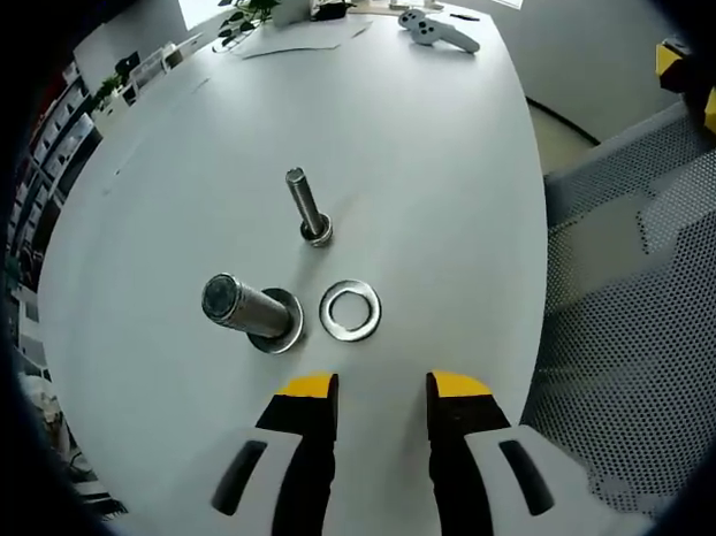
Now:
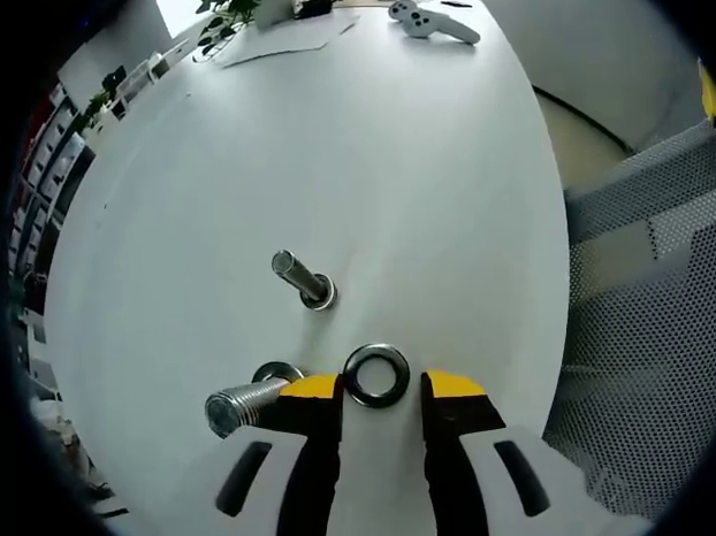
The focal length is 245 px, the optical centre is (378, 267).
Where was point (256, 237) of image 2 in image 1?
[265, 191]
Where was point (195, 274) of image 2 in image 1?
[204, 222]
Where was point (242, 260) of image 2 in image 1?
[251, 209]
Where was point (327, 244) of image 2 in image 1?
[328, 197]
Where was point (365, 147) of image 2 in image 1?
[367, 128]
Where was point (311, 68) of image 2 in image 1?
[324, 65]
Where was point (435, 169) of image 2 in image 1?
[426, 147]
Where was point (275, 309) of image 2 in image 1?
[276, 249]
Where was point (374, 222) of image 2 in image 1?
[370, 183]
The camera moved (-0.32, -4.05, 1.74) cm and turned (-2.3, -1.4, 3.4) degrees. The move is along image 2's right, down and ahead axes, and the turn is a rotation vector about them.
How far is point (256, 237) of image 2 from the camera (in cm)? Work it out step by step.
In image 1: (265, 191)
Lens distortion: too large to triangulate
Depth ≈ 15.4 cm
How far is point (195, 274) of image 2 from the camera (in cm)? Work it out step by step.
In image 1: (204, 222)
Lens distortion: too large to triangulate
Depth ≈ 14.8 cm
